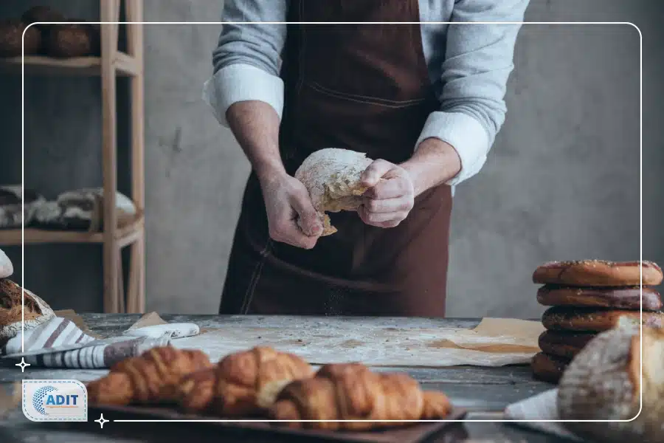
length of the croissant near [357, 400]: 0.2 metres
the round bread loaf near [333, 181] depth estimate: 1.6 metres
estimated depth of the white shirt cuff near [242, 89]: 1.8 metres
